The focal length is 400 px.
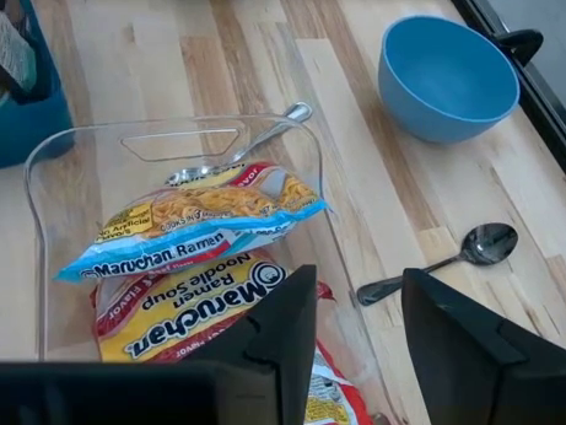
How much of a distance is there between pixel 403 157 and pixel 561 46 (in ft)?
8.24

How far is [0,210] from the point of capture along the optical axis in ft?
1.07

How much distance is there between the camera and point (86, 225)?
0.33 metres

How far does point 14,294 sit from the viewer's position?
0.30 metres

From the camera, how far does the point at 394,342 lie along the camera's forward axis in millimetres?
316

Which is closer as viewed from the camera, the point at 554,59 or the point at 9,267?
the point at 9,267

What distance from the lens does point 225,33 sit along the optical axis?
461 millimetres

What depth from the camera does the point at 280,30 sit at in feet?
1.57

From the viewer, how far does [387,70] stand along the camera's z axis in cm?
37.6

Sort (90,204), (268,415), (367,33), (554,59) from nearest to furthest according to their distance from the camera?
(268,415), (90,204), (367,33), (554,59)

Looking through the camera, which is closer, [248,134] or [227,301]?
[227,301]

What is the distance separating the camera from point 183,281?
25.0 cm

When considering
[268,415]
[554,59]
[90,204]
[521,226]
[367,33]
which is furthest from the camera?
[554,59]

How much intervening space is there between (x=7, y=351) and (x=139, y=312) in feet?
0.36

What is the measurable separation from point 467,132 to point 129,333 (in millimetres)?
329

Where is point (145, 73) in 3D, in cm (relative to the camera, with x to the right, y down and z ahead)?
(-13.6, -13.9, 41.5)

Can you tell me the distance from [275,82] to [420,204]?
7.94 inches

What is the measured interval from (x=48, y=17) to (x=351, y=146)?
1.098 ft

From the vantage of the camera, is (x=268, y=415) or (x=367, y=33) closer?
(x=268, y=415)

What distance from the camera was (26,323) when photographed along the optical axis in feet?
0.95

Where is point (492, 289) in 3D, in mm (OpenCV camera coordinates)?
(195, 71, 352)

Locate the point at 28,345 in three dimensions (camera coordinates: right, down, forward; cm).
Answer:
(-16.8, 8.9, 28.3)

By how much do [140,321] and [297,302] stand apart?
181mm
